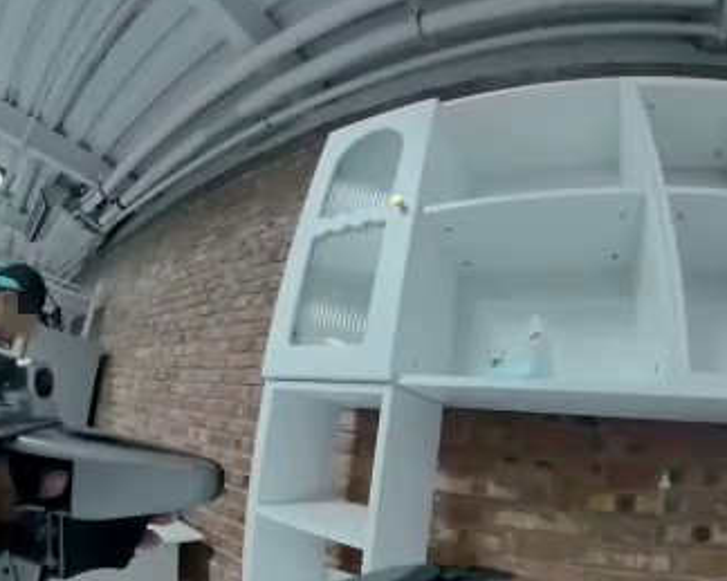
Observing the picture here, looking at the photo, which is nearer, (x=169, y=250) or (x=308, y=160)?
(x=308, y=160)

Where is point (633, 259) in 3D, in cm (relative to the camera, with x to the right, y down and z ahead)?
(48.9, -9.2, 52.5)

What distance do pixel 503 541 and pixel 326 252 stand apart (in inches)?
28.25

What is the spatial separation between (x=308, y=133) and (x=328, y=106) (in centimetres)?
16.4

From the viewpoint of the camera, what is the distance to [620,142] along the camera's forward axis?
2.062 feet

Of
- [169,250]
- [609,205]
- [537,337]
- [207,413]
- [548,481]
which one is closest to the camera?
[537,337]

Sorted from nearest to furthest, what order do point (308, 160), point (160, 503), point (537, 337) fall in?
point (160, 503) < point (537, 337) < point (308, 160)

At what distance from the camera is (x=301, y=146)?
1.677 metres

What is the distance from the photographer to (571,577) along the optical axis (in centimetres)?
42.1

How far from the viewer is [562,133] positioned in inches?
27.46

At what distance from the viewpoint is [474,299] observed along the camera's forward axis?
0.754 m

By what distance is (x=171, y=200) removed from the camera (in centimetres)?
247.5

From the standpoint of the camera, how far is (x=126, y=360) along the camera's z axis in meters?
1.903

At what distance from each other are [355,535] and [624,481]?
540 mm

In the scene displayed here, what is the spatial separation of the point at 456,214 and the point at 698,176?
624 mm

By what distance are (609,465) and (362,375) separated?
528mm

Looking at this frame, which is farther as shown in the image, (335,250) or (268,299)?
(268,299)

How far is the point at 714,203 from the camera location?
367 millimetres

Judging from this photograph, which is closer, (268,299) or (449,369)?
(449,369)

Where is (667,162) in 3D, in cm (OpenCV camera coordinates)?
(67.7, -36.2, 62.6)

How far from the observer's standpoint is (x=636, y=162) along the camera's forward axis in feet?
1.642

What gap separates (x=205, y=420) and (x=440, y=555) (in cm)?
102.2

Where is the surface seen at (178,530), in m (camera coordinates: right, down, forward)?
(-0.721, 0.791, 0.984)
